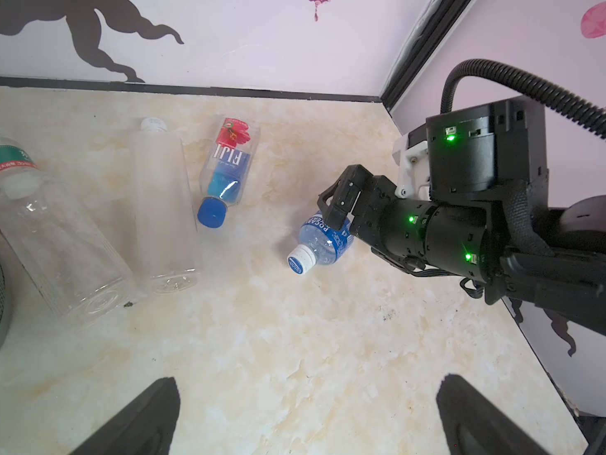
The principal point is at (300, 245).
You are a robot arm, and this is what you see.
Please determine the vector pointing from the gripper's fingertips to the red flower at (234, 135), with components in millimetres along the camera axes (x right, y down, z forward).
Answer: (-95, -176, 274)
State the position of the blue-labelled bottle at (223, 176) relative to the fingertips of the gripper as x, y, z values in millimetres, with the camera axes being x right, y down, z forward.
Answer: (-100, -119, 245)
